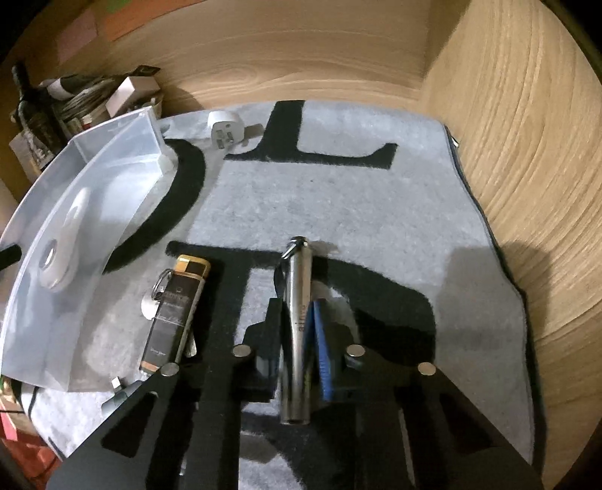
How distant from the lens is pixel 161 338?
0.343 ft

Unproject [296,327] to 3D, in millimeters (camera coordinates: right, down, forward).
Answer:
(1, 37, 106)

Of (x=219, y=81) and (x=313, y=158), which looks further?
(x=219, y=81)

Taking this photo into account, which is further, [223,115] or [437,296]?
[223,115]

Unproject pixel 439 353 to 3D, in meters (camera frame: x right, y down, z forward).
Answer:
(0.081, 0.058, 0.102)

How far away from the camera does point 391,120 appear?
8.85 inches

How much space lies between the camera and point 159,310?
11.5 centimetres

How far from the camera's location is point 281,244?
0.152 meters

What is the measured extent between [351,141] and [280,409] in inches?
9.50

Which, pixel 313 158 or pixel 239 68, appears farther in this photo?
pixel 239 68

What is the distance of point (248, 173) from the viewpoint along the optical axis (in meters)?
0.198

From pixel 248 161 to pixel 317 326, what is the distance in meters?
0.172

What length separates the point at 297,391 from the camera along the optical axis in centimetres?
9.0

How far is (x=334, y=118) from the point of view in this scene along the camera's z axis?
0.796 feet

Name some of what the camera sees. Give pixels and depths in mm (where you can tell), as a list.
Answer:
- silver metal cylinder (297, 332): 105 mm
- white plug adapter (224, 132): 217 mm
- bin (94, 181)

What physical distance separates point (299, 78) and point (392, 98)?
146 millimetres

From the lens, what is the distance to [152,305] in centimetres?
12.8

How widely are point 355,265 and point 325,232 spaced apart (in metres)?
0.032
